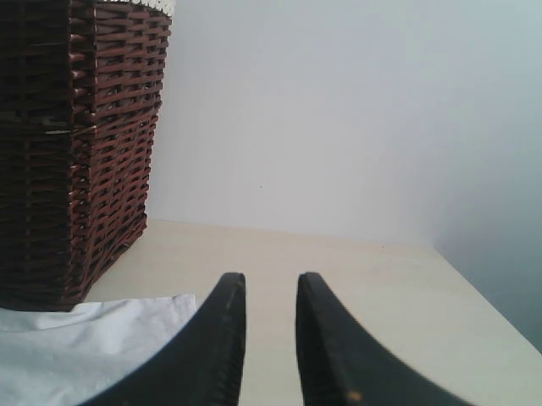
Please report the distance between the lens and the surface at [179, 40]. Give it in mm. It's about 586 millimeters away.
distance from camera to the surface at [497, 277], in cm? Close to 75.3 centimeters.
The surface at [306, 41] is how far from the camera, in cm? The camera is 59.2 centimeters from the surface at [306, 41].
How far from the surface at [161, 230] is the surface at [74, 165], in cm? Estimated: 27.4 centimeters.
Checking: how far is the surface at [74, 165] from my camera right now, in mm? It's 381 millimeters away.
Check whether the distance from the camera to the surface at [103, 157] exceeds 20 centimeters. yep
